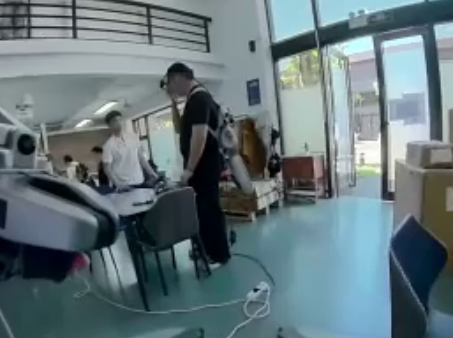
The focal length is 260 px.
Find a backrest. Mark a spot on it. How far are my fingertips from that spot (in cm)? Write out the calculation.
Where the fingertips would meet: at (224, 328), depth ~ 10.7 cm
Backrest: at (173, 219), depth ~ 191.4 cm
Ahead = object depth - fingertip depth = 191.4 - 10.7 = 180.7 cm
Right of the fingertips ~ -48.7 cm
Down from the fingertips ~ 6.0 cm
Straight-line distance = sqrt(ahead**2 + right**2 + down**2) = sqrt(180.7**2 + (-48.7)**2 + 6.0**2) = 187.2 cm
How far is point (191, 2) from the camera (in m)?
4.585
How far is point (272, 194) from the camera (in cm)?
414.6
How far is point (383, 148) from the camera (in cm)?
376.4
